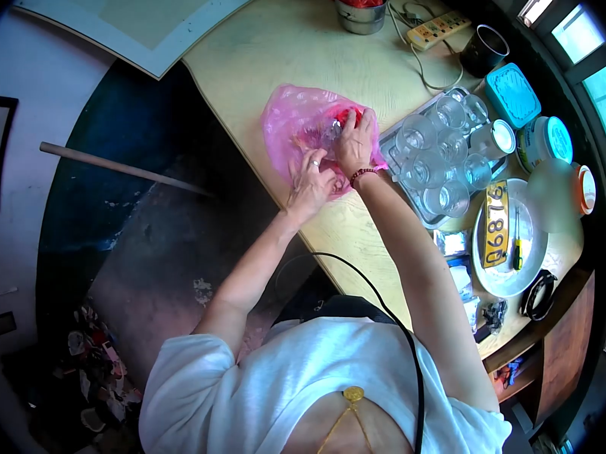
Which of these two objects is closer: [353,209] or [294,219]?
[294,219]

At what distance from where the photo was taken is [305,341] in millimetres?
254

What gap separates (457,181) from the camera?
1.350 ft

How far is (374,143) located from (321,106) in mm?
136

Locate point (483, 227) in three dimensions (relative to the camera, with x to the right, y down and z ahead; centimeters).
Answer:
(43.3, 0.3, 43.8)

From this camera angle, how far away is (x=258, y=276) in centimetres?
38.2

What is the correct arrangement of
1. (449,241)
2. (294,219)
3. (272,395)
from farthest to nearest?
(449,241), (294,219), (272,395)

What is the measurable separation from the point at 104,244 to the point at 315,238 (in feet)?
6.992

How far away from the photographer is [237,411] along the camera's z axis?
0.154 meters

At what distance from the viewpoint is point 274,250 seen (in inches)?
15.22

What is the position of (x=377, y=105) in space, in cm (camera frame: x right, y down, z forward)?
(18.6, -30.0, 50.1)

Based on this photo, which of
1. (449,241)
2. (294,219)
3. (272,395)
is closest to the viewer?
(272,395)

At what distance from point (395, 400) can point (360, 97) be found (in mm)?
601

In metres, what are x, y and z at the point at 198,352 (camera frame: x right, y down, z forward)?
(-0.114, 0.139, 0.211)

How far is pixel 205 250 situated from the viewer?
1.570 meters

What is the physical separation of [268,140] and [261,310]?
4.086ft

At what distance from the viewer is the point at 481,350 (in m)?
0.478

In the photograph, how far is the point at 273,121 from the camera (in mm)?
443

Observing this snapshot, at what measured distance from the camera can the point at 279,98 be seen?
422mm

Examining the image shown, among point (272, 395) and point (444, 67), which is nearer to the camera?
point (272, 395)

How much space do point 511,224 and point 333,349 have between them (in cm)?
59.1

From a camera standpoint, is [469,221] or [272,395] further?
[469,221]

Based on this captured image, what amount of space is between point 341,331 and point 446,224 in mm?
382
